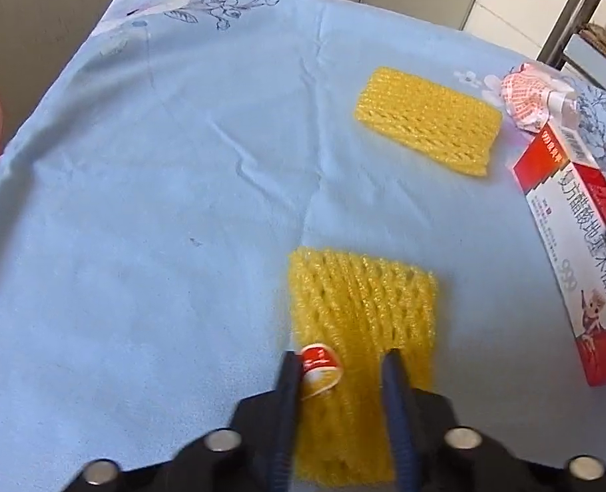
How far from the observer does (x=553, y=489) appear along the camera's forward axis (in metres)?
0.060

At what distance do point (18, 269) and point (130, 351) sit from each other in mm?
63

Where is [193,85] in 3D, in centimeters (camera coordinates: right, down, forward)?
(-6.5, -9.3, 22.0)

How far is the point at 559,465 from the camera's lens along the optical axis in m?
0.123

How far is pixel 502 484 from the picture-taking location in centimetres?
5.8

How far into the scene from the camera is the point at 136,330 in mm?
135

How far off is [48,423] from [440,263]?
16.8cm

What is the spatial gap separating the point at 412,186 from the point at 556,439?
0.451 feet

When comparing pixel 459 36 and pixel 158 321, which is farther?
pixel 459 36

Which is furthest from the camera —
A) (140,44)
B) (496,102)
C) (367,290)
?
(496,102)

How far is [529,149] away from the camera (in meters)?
0.208

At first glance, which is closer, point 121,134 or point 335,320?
point 335,320

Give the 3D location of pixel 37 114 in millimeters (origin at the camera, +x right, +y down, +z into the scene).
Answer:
(-147, -72, 182)

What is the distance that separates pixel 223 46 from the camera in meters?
0.246

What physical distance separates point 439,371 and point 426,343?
0.018m

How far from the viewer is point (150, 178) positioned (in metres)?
0.176

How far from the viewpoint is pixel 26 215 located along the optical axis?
152 mm

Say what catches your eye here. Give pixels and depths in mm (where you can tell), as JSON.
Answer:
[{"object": "yellow foam net", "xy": [361, 315]}, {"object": "blue tablecloth", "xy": [134, 222], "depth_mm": 161}]
